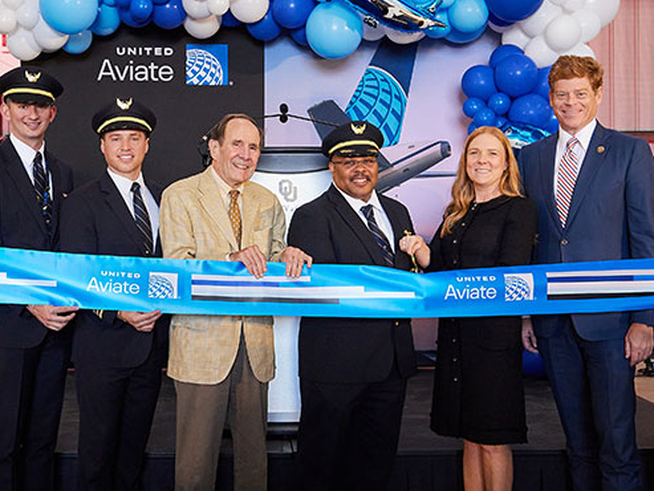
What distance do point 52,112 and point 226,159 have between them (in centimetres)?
63

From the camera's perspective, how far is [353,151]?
3.01m

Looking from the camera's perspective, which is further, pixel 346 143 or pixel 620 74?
pixel 620 74

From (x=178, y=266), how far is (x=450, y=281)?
0.91 metres

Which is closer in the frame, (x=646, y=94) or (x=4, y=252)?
(x=4, y=252)

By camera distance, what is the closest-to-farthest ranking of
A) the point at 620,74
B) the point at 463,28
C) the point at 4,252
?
the point at 4,252 < the point at 463,28 < the point at 620,74

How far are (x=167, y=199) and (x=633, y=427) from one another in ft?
5.61

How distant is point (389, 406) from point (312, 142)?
128 inches

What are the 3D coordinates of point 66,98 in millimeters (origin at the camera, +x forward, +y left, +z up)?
(5841, 1685, 948)

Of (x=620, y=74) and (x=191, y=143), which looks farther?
(x=620, y=74)

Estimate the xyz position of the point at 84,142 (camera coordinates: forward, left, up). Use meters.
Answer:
(5.95, 1.61, 0.68)

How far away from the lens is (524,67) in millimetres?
5376

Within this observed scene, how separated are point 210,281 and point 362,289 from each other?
20.2 inches

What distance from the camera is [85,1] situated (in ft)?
16.7

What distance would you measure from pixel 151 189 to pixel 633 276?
1.66 m

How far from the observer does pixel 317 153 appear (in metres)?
5.02

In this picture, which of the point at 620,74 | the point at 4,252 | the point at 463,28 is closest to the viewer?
the point at 4,252

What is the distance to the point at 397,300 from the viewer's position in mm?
3060

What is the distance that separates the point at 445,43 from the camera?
19.0 ft

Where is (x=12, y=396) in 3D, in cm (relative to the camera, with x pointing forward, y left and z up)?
(288, 102, -49)

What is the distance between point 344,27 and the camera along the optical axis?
525cm

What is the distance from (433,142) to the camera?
5905 mm

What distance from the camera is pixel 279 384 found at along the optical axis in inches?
148
